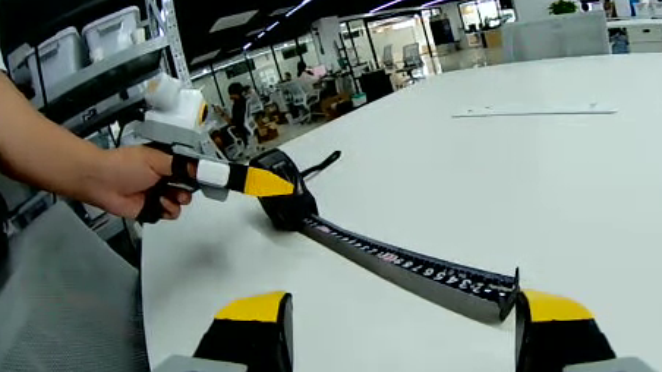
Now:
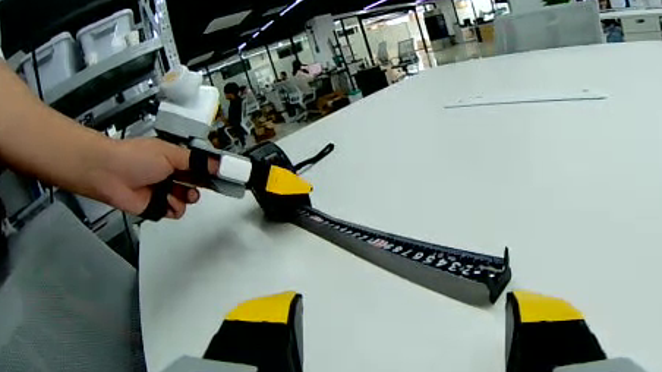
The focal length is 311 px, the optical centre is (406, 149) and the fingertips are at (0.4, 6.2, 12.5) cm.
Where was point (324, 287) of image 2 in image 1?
[332, 299]
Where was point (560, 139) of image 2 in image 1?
[568, 154]
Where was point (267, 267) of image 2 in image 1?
[272, 275]
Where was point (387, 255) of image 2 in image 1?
[397, 270]
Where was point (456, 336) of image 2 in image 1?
[465, 352]
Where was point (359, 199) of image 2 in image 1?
[367, 210]
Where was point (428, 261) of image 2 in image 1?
[438, 277]
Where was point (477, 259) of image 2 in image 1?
[488, 277]
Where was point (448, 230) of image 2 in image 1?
[455, 247]
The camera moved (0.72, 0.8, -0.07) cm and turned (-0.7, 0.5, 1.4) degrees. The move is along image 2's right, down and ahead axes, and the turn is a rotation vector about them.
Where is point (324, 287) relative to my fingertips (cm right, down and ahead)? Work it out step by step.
Match in image 1: (332, 299)
Lens distortion: too large to triangulate
Depth ≈ 20.4 cm
Right of the camera ≈ -6.0 cm
Down from the camera ≈ 10.1 cm
From the fingertips = (right, down, depth) − fingertips = (-6.0, 10.1, 20.4) − (0.4, 6.2, 12.5) = (-6.4, 3.9, 7.9) cm
Between the fingers? no
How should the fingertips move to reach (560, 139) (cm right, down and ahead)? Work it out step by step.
Match in image 1: (568, 154)
Lens distortion: too large to triangulate
Depth ≈ 31.1 cm
Right of the camera ≈ 16.8 cm
Down from the camera ≈ -1.0 cm
From the fingertips = (right, down, depth) − fingertips = (16.8, -1.0, 31.1) − (0.4, 6.2, 12.5) = (16.4, -7.2, 18.6) cm
Between the fingers? no
